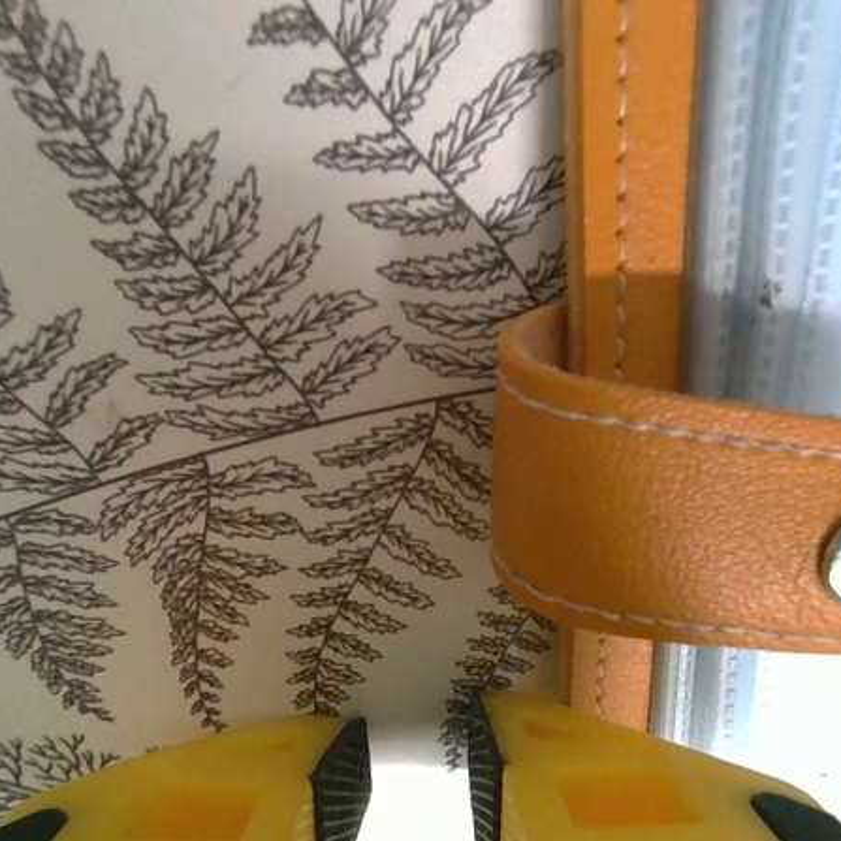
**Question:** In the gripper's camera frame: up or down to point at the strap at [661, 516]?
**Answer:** up

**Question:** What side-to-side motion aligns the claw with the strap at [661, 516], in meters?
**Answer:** right: 0.019

